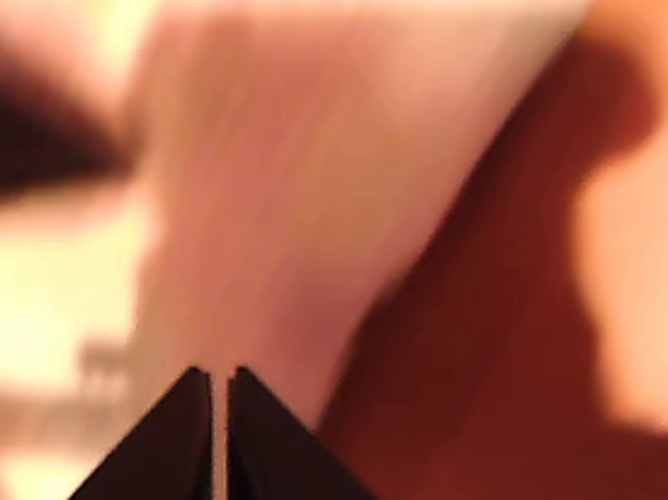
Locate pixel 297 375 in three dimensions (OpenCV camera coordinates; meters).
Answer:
(-0.007, 0.024, 0.217)

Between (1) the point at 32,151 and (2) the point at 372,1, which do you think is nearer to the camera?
(1) the point at 32,151

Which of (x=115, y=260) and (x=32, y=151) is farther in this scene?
(x=115, y=260)

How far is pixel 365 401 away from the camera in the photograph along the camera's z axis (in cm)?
21.3

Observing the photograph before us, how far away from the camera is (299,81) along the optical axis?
21.6 cm

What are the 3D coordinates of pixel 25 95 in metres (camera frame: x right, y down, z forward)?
(-0.048, -0.024, 0.167)

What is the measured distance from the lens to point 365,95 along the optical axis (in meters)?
0.21

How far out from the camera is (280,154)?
0.712 feet

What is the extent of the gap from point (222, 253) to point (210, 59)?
1.56 inches

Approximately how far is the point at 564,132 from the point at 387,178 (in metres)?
0.03

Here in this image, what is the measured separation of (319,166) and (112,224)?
0.05 meters

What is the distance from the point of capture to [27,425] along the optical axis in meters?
0.23

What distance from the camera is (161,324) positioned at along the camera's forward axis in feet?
0.74

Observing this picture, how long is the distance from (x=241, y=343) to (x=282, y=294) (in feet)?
0.04

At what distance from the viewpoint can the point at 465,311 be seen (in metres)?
0.21

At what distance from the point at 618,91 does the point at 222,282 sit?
82 millimetres

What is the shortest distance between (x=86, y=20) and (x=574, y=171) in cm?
10.4

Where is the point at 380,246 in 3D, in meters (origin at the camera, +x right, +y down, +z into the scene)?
(0.009, -0.001, 0.212)

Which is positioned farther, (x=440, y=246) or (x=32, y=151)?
(x=440, y=246)

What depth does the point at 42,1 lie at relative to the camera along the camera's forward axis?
0.23 metres

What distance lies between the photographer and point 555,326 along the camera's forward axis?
0.20 m
